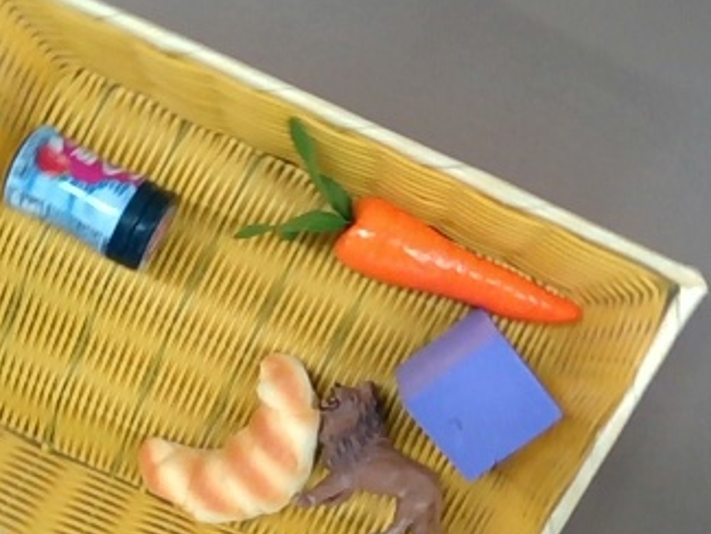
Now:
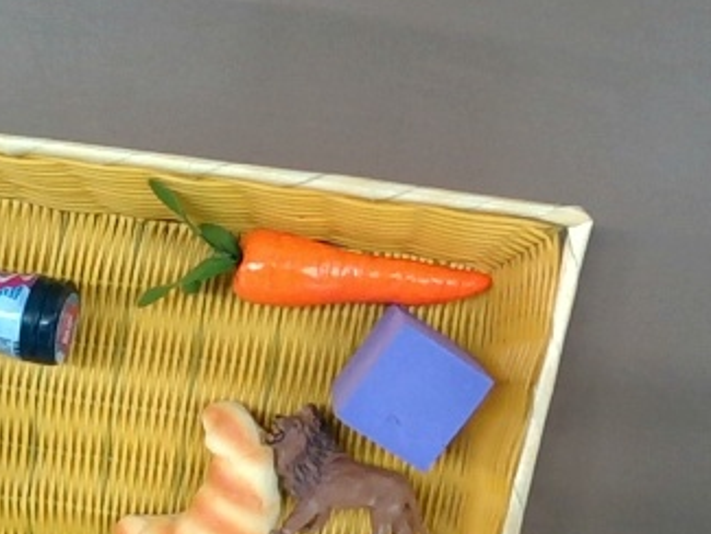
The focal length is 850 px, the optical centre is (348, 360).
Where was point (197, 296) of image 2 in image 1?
[291, 244]
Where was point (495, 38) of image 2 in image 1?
[660, 80]
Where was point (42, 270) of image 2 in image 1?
[146, 173]
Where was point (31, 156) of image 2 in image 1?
[182, 59]
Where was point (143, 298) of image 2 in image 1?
[240, 231]
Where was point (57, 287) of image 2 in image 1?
[162, 197]
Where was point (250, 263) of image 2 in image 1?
[361, 229]
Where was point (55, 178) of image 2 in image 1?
[194, 87]
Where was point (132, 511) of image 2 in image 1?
[160, 434]
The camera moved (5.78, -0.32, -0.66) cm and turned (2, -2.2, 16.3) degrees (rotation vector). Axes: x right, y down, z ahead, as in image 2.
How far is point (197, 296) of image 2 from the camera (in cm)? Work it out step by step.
In image 1: (291, 244)
Lens distortion: small
Corrected for the turn = (291, 244) rotated by (-2, 2.2, -16.3) degrees = (298, 290)
Shift in x = 298 − 197 = 101 px
Pixels from centre = 298 − 348 = -50 px
Depth = (focal length × move right − pixels from centre × move ahead) ÷ shift = (850 × 5.78 − (-50) × (-0.66)) ÷ 101 = (4913 − 33) ÷ 101 = 4880 ÷ 101 = 48.3 cm
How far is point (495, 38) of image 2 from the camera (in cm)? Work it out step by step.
In image 1: (660, 80)
Lens distortion: small
Corrected for the turn = (660, 80) rotated by (-2, 2.2, -16.3) degrees = (605, 28)
Shift in x = 605 − 495 = 110 px
Pixels from centre = 605 − 348 = 257 px
Depth = (focal length × move right − pixels from centre × move ahead) ÷ shift = (850 × 5.78 − 257 × (-0.66)) ÷ 110 = (4913 − (-169.62)) ÷ 110 = 5082.62 ÷ 110 = 46.2 cm
